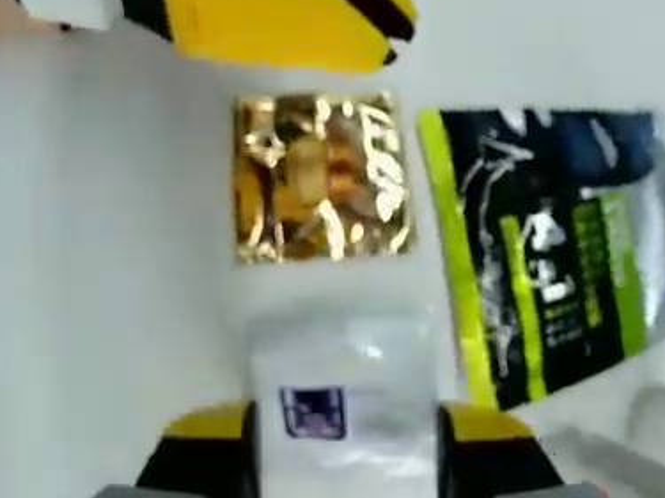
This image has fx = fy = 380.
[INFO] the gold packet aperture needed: 6.3 cm
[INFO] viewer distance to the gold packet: 13.5 cm
